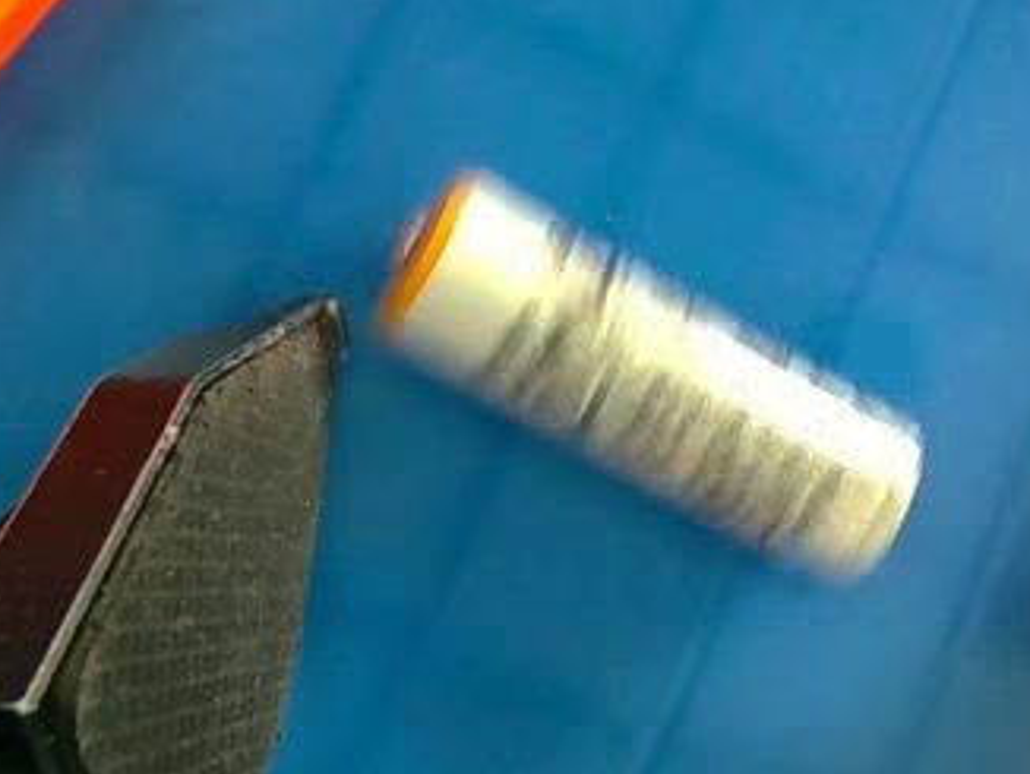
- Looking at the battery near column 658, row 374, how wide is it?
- 0.017 m
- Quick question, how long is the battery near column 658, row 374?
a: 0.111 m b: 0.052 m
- b
